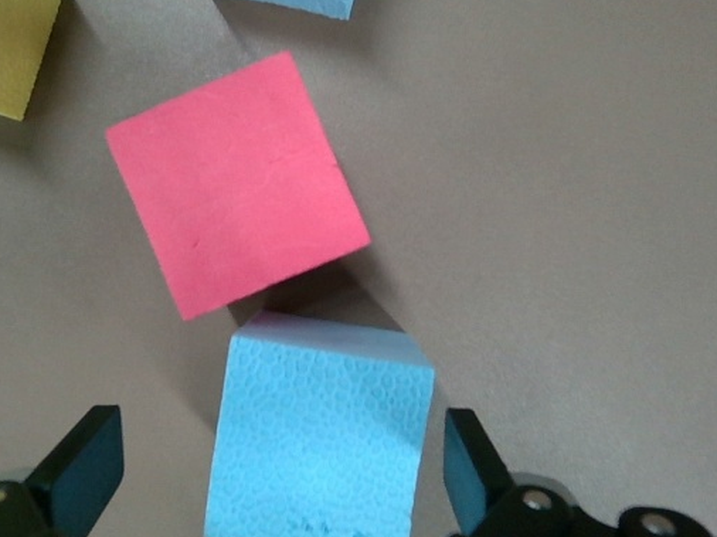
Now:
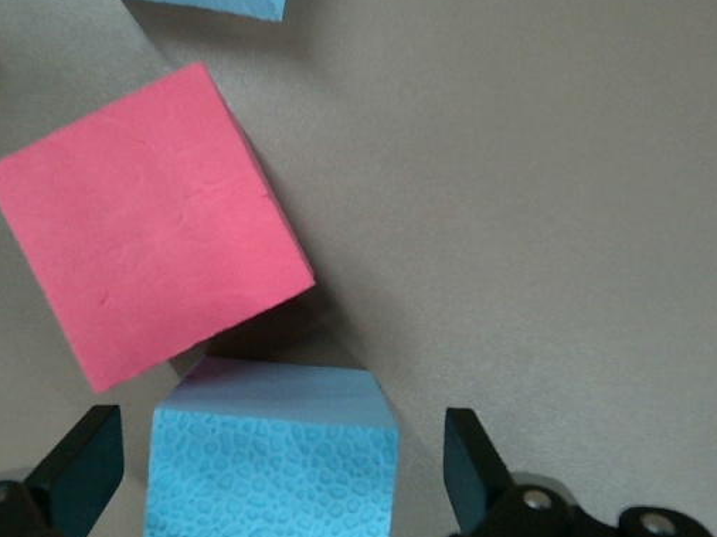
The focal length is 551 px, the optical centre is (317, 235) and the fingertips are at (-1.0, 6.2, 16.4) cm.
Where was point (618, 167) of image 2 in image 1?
[643, 165]
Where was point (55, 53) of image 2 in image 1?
[150, 38]
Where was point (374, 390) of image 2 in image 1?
[412, 345]
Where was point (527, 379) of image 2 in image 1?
[548, 351]
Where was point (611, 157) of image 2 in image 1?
[637, 155]
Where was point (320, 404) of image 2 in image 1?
[368, 347]
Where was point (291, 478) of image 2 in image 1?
[340, 401]
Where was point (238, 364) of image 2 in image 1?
[292, 318]
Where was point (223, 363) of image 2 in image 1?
[279, 316]
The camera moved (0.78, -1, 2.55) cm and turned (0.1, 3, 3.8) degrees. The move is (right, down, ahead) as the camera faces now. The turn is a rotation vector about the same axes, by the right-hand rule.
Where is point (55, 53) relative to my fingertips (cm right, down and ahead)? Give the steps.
In image 1: (150, 38)
Lens distortion: small
Corrected for the turn = (150, 38) rotated by (-0.1, -3, -3.8) degrees = (105, 48)
Parallax in x = 105 - 55 = 50 px
Pixels from centre = 105 - 317 = -212 px
Depth = (focal length * move right - pixels from centre * move ahead) / parallax = (551 * 0.78 - (-212) * 2.55) / 50 = (429.78 - (-540.6)) / 50 = 970.38 / 50 = 19.4 cm
Right of the camera = (x - centre x) * depth / focal length = (55 - 317) * 19.4 / 551 = -9.2 cm
Down from the camera = (y - centre y) * depth / focal length = (53 - 235) * 19.4 / 551 = -6.4 cm
Offset = (right, down, depth) - fingertips = (-9.2, -6.4, 19.4) - (-1.0, 6.2, 16.4) = (-8.2, -12.6, 3.0) cm
Would closing now pinch that exact spot? no
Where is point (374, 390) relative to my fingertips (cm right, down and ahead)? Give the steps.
In image 1: (412, 345)
Lens distortion: small
Corrected for the turn = (412, 345) rotated by (-0.1, -3, -3.8) degrees = (390, 340)
Parallax in y = 340 - 390 = -50 px
Pixels from centre = 340 - 235 = 105 px
Depth = (focal length * move down - pixels from centre * move ahead) / parallax = (551 * (-1) - 105 * 2.55) / (-50) = (-551 - 267.75) / (-50) = -818.75 / (-50) = 16.4 cm
Right of the camera = (x - centre x) * depth / focal length = (374 - 317) * 16.4 / 551 = 1.7 cm
Down from the camera = (y - centre y) * depth / focal length = (390 - 235) * 16.4 / 551 = 4.6 cm
Offset = (right, down, depth) - fingertips = (1.7, 4.6, 16.4) - (-1.0, 6.2, 16.4) = (2.7, -1.6, 0.0) cm
Would closing now pinch that exact spot? maybe
